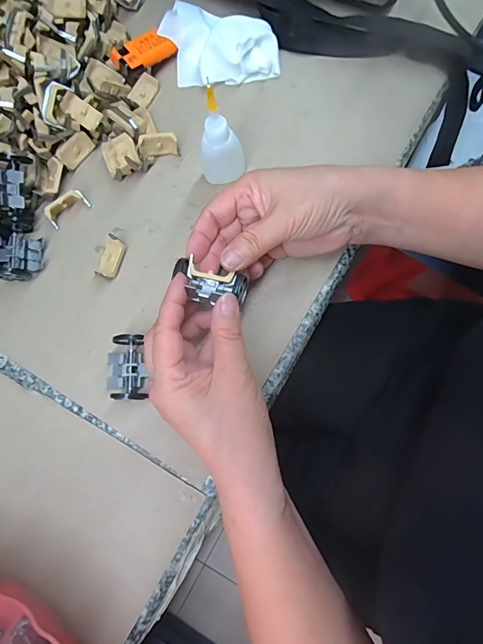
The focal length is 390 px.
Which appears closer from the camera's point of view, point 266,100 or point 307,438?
point 266,100

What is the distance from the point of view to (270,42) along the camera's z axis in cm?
34.4

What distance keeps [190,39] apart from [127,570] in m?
0.441

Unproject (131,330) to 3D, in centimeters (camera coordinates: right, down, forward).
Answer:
(-8.9, 0.7, 31.9)

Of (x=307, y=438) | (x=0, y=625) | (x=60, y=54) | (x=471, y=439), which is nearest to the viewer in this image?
(x=471, y=439)

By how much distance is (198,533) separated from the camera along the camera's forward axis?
292 millimetres

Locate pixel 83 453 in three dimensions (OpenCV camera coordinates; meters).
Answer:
(-0.119, 0.099, 0.297)

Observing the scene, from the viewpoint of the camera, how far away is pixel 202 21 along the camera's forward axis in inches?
14.03

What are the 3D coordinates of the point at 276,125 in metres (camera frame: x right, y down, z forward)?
(0.031, -0.174, 0.349)

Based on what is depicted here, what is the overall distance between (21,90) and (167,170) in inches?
4.99

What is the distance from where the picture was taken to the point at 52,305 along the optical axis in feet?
1.068

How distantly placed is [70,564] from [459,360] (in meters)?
0.305

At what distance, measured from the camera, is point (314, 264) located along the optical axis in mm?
319

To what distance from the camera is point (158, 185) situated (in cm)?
34.1

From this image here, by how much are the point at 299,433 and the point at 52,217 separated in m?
0.318

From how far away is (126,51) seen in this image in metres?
0.337

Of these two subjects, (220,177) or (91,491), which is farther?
(220,177)

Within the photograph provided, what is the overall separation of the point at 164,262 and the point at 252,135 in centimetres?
13.7

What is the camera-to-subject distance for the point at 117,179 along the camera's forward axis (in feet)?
1.119

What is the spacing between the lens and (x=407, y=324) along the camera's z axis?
410 millimetres

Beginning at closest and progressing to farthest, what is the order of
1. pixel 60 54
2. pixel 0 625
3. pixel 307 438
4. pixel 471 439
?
1. pixel 471 439
2. pixel 0 625
3. pixel 60 54
4. pixel 307 438

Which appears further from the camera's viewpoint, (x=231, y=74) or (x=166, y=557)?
(x=231, y=74)

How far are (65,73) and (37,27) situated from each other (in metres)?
0.050
